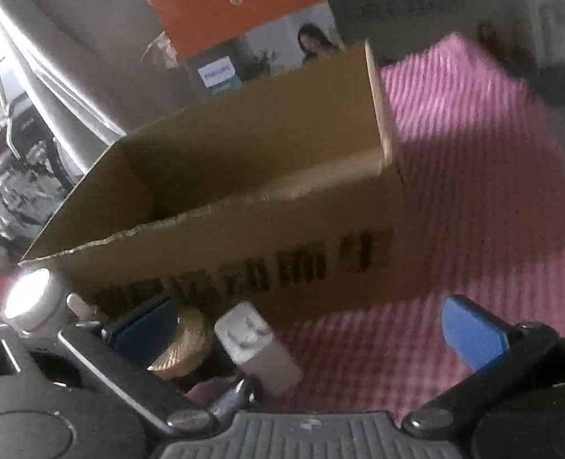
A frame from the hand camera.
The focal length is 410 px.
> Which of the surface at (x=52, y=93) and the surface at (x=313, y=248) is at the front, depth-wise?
The surface at (x=313, y=248)
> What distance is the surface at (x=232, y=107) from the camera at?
Approx. 413 millimetres
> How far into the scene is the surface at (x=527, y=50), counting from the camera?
Approx. 1288 millimetres
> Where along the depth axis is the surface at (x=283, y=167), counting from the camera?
Approx. 449 millimetres
